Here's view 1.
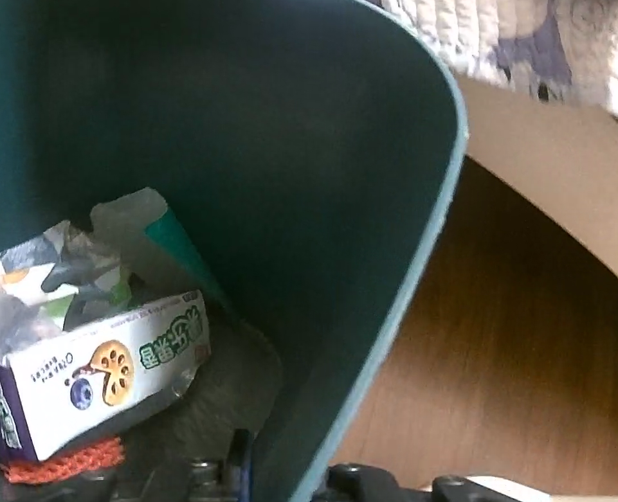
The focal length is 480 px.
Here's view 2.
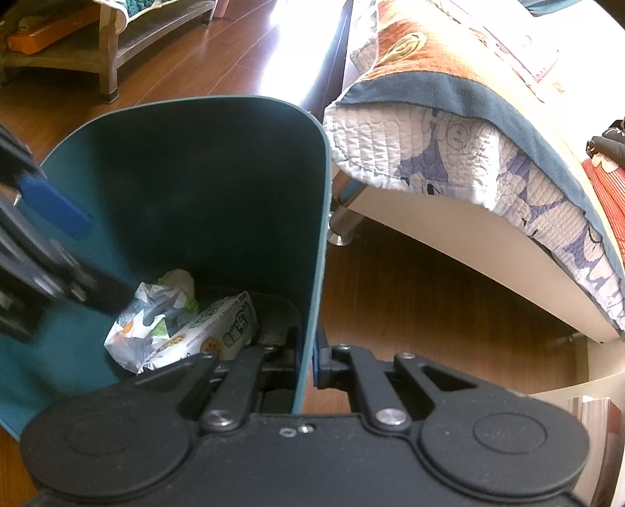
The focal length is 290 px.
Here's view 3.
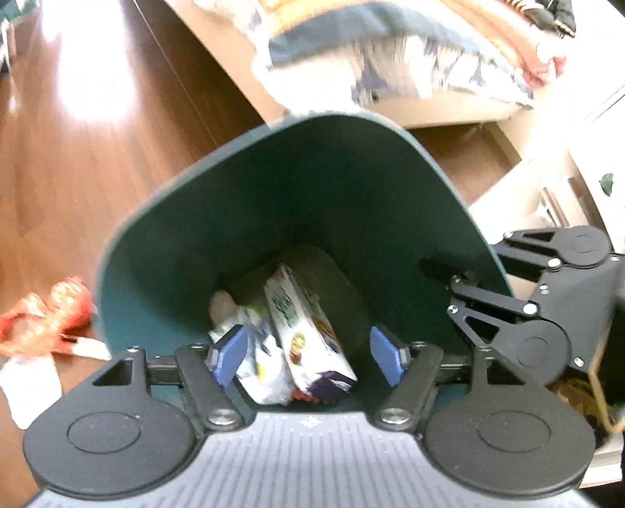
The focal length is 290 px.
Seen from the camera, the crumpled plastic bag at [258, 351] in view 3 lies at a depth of 11.2 in.
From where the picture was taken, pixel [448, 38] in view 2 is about 9.8 in away.
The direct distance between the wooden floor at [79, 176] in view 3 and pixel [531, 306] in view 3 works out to 25.3 in.
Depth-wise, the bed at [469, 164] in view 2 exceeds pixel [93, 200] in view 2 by 1.9 in.
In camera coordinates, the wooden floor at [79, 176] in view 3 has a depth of 15.6 in.
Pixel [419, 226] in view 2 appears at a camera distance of 15.9 in.
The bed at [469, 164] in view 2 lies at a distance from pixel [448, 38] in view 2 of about 7.5 in.
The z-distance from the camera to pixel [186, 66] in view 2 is 24.1 in.
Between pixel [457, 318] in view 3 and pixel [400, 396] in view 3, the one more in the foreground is pixel [400, 396] in view 3.
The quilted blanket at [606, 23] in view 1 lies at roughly 9.4 in from the camera.
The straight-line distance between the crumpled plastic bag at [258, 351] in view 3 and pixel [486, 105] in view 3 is 36.6 in.
